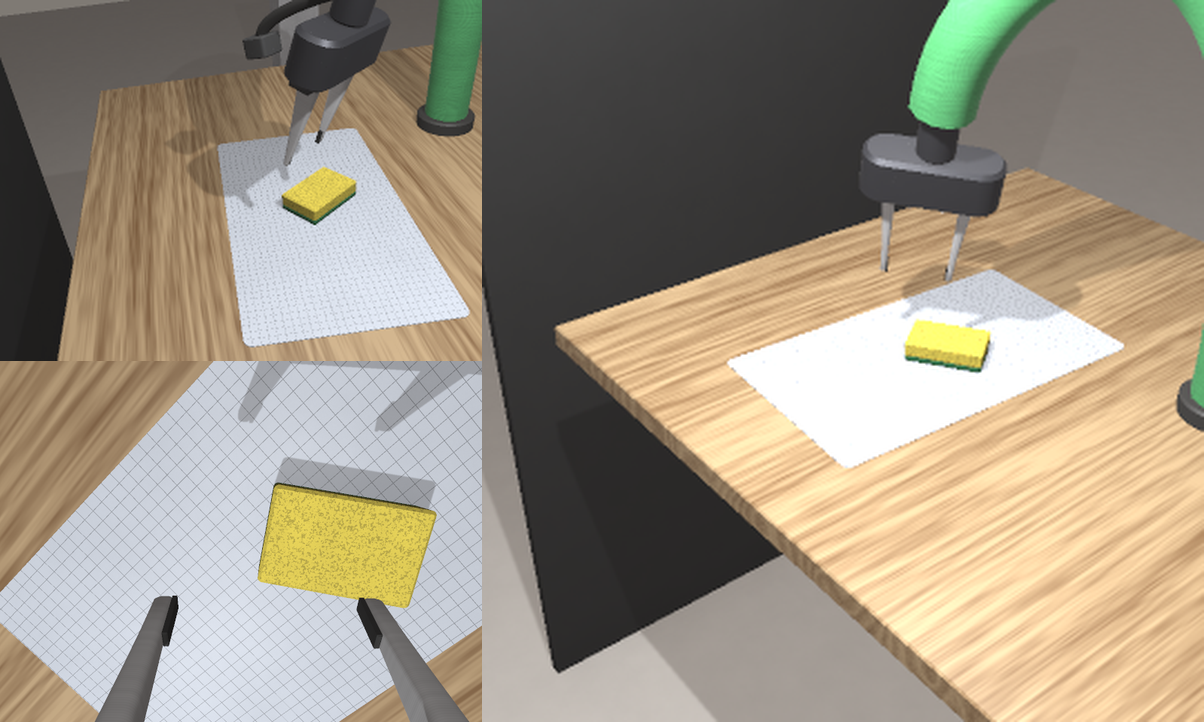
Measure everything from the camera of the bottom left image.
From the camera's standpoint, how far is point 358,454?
201 mm

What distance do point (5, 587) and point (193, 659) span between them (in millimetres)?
146

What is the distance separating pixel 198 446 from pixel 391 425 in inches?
4.52

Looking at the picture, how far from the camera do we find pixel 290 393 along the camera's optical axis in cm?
19.6

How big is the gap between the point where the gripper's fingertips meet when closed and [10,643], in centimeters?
23.5

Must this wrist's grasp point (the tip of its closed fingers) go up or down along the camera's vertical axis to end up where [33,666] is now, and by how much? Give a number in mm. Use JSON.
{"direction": "down", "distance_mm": 74}

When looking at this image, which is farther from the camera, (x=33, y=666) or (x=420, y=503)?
(x=33, y=666)

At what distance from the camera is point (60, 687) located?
259mm

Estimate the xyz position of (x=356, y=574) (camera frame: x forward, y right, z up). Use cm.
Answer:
(19.3, 6.7, -1.9)

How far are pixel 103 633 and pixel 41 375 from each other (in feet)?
0.57

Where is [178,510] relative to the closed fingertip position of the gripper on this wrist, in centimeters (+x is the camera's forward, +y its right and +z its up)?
(9.9, -5.0, 4.2)

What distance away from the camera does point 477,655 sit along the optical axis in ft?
0.74

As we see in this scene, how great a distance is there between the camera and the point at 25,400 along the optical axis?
21.1cm

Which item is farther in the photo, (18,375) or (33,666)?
(33,666)

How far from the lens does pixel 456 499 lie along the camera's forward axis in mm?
202

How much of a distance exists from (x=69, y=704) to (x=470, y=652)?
29.5 centimetres

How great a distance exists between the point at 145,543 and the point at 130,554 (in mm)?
14

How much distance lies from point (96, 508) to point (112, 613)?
0.07 meters

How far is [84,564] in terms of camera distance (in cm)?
23.3

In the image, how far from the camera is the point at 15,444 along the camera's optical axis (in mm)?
218

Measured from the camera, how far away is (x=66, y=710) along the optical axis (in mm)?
264

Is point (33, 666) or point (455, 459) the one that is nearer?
point (455, 459)

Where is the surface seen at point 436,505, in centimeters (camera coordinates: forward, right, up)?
(20.3, 11.9, 2.2)

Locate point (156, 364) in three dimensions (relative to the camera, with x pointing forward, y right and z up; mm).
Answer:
(199, -50, 106)

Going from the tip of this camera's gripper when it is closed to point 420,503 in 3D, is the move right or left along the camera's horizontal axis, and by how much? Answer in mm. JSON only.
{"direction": "right", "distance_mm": 100}
